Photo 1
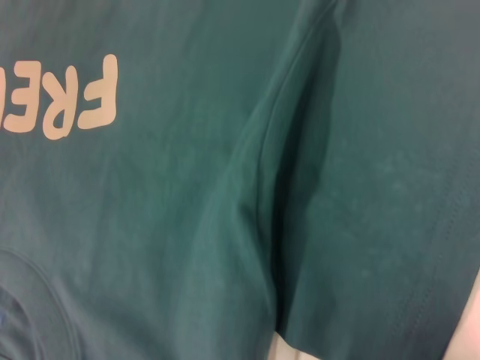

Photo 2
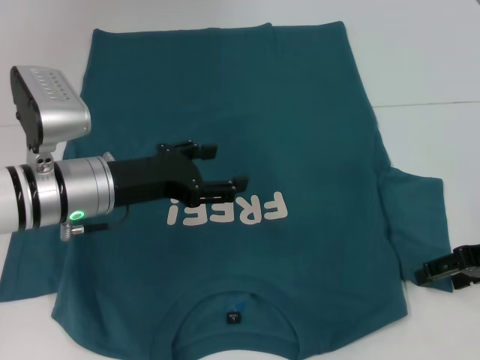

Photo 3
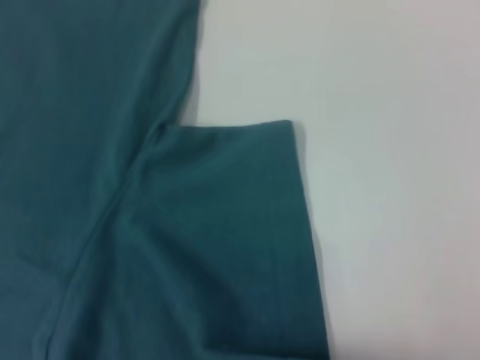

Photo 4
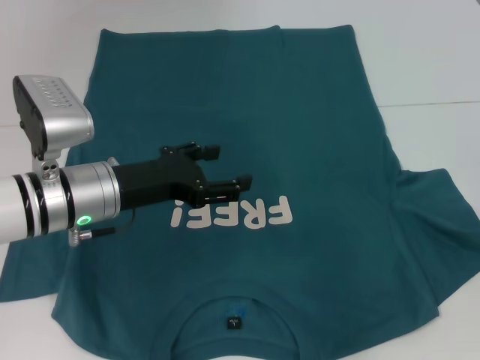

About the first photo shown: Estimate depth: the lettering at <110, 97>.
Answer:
29.7 centimetres
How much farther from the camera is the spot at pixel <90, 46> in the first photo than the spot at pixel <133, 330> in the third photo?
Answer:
6.6 centimetres
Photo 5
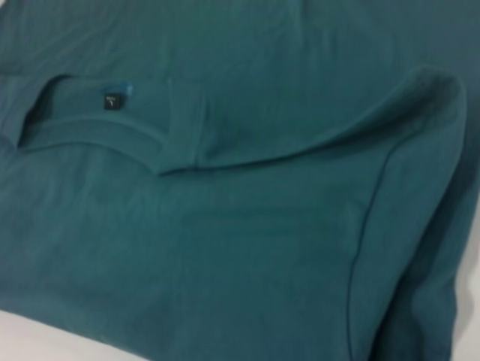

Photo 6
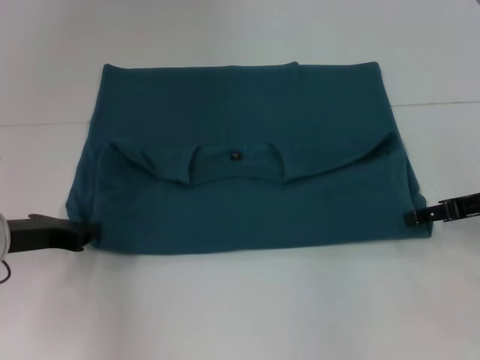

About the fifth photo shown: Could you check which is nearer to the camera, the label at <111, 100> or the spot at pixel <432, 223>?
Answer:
the spot at pixel <432, 223>
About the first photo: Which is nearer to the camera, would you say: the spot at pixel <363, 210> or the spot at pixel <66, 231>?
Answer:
the spot at pixel <363, 210>
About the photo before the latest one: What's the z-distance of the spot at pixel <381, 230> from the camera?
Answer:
25.1 centimetres
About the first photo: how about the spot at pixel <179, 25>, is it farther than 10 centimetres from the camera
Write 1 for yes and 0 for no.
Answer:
1
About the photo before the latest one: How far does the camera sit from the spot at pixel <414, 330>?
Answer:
22.5 centimetres
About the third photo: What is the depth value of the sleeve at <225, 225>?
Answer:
26.8 centimetres
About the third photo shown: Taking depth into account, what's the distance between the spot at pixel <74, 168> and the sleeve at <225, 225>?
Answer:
10.3 centimetres
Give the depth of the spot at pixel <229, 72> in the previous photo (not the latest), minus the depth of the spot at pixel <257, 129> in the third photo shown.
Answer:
7.7 centimetres
